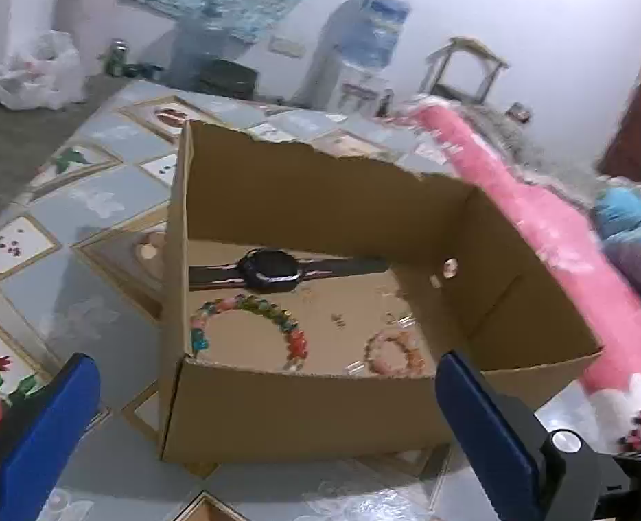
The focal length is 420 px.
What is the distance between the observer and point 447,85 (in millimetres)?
2203

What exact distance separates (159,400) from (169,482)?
5.5cm

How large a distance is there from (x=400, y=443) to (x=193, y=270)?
0.209 m

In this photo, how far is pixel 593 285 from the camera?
55.7cm

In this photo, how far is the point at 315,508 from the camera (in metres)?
0.231

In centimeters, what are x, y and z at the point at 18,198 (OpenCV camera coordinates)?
(-28.7, -5.7, 32.5)

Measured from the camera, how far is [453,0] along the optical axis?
1888mm

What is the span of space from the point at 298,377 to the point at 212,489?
0.114 metres

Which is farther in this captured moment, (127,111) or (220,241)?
(127,111)

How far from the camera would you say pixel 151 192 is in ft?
1.322

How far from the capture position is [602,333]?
44.9 centimetres

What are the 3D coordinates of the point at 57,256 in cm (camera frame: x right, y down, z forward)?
(-21.3, -0.1, 29.5)

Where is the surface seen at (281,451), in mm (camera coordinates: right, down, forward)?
(-21, 112, 229)

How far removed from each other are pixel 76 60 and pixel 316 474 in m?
1.812

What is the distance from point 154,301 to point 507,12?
250.7 cm

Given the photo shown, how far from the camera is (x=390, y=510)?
24.5 centimetres

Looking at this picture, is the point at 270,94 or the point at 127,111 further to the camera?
the point at 270,94

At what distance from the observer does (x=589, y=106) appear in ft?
7.893

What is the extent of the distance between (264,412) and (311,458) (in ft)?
0.291

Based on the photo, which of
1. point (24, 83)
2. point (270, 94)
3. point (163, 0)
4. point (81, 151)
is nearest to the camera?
point (81, 151)

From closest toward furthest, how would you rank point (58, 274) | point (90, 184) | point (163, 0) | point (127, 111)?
point (58, 274)
point (90, 184)
point (127, 111)
point (163, 0)

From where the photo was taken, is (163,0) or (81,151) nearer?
(81,151)

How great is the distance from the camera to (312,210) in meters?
0.387
